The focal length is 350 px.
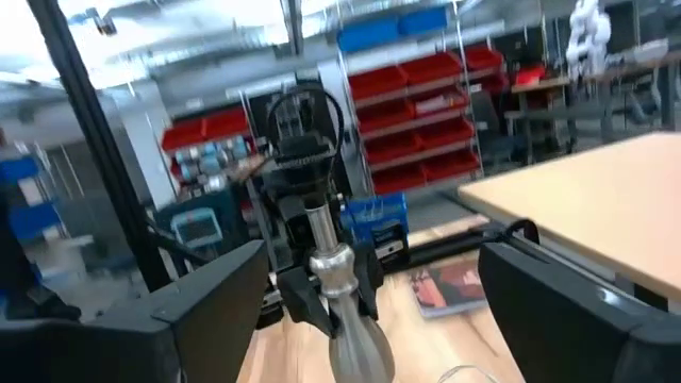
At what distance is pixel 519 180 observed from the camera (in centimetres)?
105.5

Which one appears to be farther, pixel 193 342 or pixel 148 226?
pixel 148 226

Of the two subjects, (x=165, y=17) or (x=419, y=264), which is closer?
(x=419, y=264)

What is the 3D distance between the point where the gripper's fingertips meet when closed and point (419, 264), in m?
0.658

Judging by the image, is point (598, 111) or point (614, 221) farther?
point (598, 111)

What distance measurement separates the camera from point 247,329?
0.089 m

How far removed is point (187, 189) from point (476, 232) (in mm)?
2321

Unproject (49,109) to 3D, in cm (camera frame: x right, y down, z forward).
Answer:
(-312.0, -89.6, 363.5)

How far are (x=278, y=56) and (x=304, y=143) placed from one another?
4.564 meters

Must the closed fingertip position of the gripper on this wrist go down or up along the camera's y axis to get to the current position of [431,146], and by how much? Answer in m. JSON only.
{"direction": "up", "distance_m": 0.487}

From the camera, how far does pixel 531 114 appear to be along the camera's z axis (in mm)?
3573

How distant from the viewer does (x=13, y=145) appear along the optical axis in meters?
3.626

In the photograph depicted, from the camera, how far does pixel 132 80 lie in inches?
165.65

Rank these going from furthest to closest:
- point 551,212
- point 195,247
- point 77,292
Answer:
point 77,292
point 195,247
point 551,212

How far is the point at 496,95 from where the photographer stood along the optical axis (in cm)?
383.6

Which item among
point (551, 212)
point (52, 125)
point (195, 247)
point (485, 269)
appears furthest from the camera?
point (52, 125)

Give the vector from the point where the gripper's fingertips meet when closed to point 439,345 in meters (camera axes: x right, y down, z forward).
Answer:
(0.131, 0.203, 0.389)

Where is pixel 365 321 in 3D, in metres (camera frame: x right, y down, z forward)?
(0.020, 0.112, 0.300)

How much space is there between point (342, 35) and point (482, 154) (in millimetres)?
1897

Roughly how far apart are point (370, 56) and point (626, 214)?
321.5 centimetres

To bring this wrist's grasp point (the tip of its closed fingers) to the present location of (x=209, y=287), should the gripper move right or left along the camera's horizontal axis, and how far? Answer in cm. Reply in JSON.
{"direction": "left", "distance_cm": 3.8}

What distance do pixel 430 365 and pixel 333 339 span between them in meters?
0.232

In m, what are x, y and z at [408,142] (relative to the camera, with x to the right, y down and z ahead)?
(0.668, -0.520, 3.505)

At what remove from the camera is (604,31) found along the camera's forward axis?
8.649ft

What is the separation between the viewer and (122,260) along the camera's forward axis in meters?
3.063

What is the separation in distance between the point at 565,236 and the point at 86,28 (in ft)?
14.795

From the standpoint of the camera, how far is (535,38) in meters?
4.202
